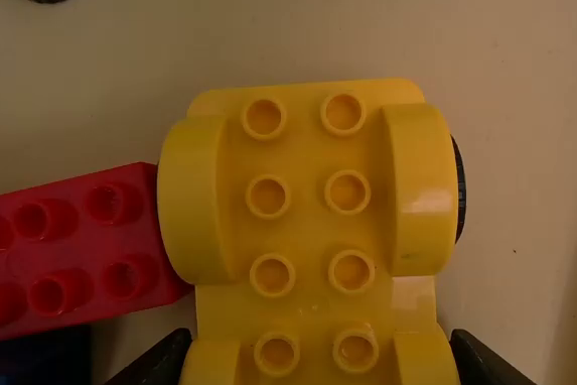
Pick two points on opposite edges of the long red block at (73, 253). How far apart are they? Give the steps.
True span ≈ 3.1 cm
Edge pixels: (56, 181), (89, 321)
Span in the image = √((89 - 56)² + (321 - 181)²) = 144 px
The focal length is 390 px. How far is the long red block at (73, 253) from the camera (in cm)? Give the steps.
Distance from the camera = focal length × true span / span in the image = 390 × 3.1 / 144 = 8.4 cm
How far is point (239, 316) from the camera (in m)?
0.081
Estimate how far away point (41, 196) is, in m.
0.085
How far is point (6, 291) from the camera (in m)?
0.082
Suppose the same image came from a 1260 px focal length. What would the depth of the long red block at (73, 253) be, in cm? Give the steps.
Distance from the camera = focal length × true span / span in the image = 1260 × 3.1 / 144 = 27.1 cm
